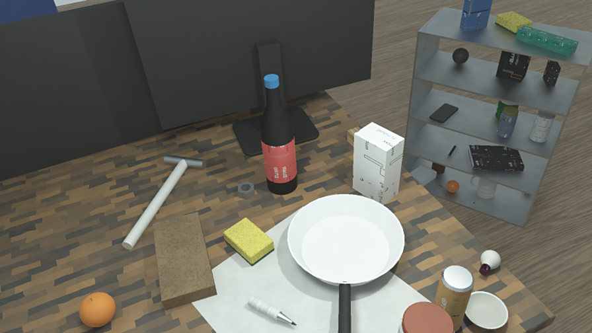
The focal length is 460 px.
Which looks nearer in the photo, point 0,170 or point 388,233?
point 388,233

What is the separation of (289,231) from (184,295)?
9.54 inches

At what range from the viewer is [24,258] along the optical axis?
1011mm

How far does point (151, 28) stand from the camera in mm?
1017

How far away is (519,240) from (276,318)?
4.932 ft

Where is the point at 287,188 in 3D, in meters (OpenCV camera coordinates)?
(-0.020, 0.053, 1.104)

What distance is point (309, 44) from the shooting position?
117.9 cm

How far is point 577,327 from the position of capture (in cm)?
165.8

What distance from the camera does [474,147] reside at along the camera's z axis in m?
2.101

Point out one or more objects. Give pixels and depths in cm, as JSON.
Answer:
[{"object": "box", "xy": [377, 162], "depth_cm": 99.9}, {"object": "bulb", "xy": [489, 261], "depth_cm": 89.5}, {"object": "marker", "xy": [269, 310], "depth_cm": 85.6}, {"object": "pan", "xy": [345, 244], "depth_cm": 98.2}]

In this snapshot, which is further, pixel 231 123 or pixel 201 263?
pixel 231 123

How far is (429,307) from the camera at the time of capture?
0.740 meters

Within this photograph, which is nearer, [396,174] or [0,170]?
[396,174]

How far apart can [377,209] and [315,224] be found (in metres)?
0.142

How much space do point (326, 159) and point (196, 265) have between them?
1.483 ft

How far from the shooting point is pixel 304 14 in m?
1.123

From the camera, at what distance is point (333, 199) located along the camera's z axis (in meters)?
1.038

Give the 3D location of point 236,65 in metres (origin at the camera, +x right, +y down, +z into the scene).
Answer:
(-0.149, -0.251, 1.143)
